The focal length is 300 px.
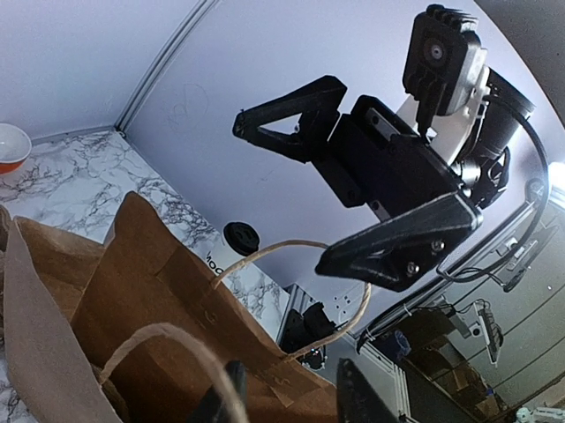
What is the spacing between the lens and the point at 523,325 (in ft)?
8.045

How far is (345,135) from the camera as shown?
0.204 metres

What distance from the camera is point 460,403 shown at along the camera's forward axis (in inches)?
116.35

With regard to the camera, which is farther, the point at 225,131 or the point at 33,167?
the point at 225,131

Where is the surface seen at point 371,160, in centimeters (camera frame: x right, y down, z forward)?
(5.5, -3.7, 19.0)

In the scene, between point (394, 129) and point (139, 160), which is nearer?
point (394, 129)

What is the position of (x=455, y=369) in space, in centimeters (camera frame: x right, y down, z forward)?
(198.0, 179.9, 281.5)

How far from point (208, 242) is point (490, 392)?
4227 millimetres

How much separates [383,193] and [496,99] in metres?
0.115

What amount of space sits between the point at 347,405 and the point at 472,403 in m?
4.499

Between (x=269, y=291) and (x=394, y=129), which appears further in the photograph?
(x=269, y=291)

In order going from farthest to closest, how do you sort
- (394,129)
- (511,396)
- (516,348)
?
1. (511,396)
2. (516,348)
3. (394,129)

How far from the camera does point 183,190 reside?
2.775 feet

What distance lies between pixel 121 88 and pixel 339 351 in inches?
37.89

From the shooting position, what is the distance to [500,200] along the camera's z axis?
0.681 m

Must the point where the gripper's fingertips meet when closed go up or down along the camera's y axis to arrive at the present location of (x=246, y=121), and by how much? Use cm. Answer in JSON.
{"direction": "up", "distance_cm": 10.7}

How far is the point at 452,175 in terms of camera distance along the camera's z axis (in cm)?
14.9

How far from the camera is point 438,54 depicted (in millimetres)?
117

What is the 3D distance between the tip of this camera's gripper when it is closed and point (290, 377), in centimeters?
14.2

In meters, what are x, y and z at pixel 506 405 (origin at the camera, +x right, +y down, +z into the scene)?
(3.139, 2.715, 2.883)

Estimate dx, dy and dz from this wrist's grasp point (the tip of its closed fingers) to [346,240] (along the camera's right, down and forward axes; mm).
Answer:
(23, -44, 26)

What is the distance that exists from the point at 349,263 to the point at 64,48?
2.118ft

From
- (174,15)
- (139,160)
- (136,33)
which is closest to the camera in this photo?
(136,33)

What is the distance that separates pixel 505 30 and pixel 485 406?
4.500 metres

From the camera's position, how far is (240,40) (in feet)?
2.228

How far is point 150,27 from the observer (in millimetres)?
573

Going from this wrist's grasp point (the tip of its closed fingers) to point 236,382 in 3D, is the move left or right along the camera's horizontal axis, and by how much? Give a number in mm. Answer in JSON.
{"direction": "left", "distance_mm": 17}
